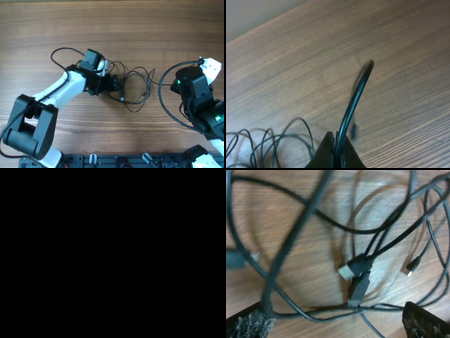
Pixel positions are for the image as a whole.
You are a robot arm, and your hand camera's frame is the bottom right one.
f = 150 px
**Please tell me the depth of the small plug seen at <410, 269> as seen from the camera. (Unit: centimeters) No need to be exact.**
20 centimeters

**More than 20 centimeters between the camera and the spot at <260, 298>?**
no

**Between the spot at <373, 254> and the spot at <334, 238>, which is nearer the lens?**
the spot at <334, 238>

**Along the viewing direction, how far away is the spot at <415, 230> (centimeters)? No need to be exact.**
18 centimeters

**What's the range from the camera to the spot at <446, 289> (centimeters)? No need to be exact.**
30 centimeters

